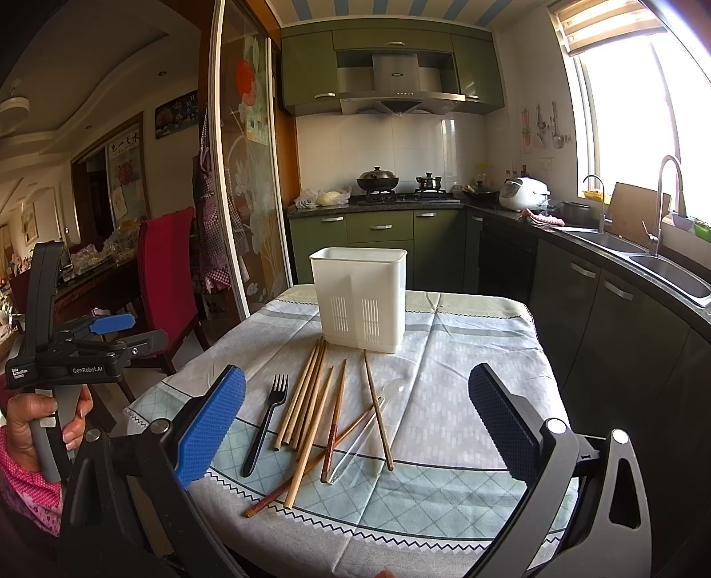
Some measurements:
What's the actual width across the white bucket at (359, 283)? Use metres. roughly 0.140 metres
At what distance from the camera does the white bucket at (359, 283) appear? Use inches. Roughly 15.7 inches.
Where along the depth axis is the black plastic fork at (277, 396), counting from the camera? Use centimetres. About 35.4 centimetres.
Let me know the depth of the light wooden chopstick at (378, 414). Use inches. It's about 12.1 inches away.
